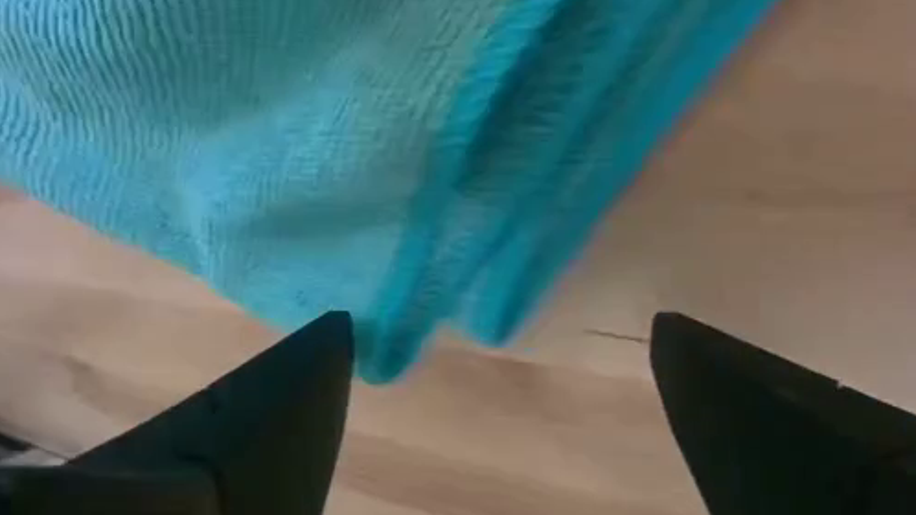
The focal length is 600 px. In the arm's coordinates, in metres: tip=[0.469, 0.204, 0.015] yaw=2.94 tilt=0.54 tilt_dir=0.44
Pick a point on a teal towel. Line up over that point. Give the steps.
Teal towel: at (341, 98)
Where the gripper would land: (546, 291)
Offset right in the image ≈ -0.034 m
Offset up in the image ≈ 0.040 m
Image right, in the arm's axes = (cos(yaw), sin(yaw)) = (cos(2.94), sin(2.94)) = (-0.980, 0.200)
Image up, in the arm's axes = (-sin(yaw), cos(yaw)) = (-0.200, -0.980)
Move = offset right × image right + offset up × image up = -0.034 × (-0.980, 0.200) + 0.040 × (-0.200, -0.980) = (0.025, -0.046) m
Target = tip + move = (0.469, 0.204) + (0.025, -0.046) = (0.494, 0.158) m
Distance to move = √(0.025² + (-0.046)²) = 0.052 m
Lined up before moving (within 0.02 m)? 0.052 ≥ 0.02, so no
